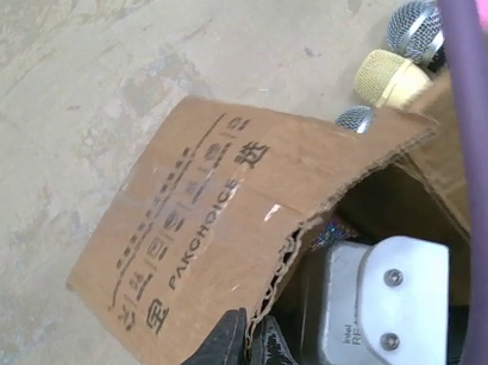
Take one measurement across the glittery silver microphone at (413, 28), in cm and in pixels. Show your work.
Actual size ≈ 5.0 cm
Edges: (411, 1), (417, 64)
Apparent size = √((417 - 411)² + (64 - 1)²) = 63 px
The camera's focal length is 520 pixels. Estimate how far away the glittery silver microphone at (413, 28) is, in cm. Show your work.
Depth = focal length · actual size / apparent size = 520 · 5.0 / 63 = 41.3 cm
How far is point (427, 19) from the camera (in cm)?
40.9
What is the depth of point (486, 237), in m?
0.105
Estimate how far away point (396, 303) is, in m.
0.162
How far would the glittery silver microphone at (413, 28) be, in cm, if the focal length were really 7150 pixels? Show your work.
Depth = focal length · actual size / apparent size = 7150 · 5.0 / 63 = 567.5 cm
